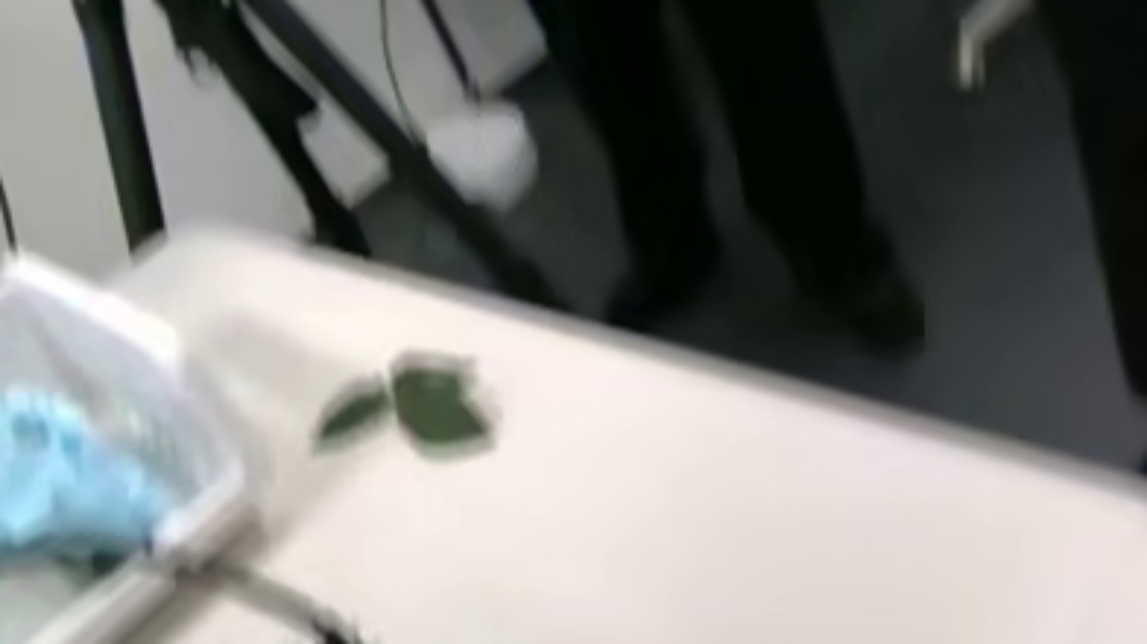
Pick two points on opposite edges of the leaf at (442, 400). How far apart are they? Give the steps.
Physical span ≈ 4.8 cm
Edges: (398, 418), (472, 389)
Span in pixels = √((472 - 398)² + (418 - 389)²) = 79 px
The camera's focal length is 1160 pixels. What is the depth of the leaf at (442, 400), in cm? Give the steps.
Depth = focal length × physical span / span in pixels = 1160 × 4.8 / 79 = 70.5 cm
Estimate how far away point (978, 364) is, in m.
1.69
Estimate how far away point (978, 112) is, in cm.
214.3
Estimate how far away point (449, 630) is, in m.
0.58
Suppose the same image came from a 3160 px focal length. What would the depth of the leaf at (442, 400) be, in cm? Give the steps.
Depth = focal length × physical span / span in pixels = 3160 × 4.8 / 79 = 192.0 cm
